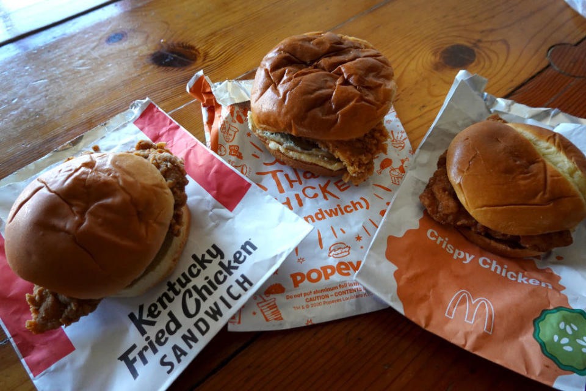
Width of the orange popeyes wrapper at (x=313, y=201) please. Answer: approx. 18.7 cm
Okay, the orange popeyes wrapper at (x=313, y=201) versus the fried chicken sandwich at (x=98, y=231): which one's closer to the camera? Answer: the fried chicken sandwich
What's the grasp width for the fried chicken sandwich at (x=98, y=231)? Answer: approx. 11.6 cm
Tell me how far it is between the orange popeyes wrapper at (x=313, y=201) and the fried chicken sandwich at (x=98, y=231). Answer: approx. 15.2 cm
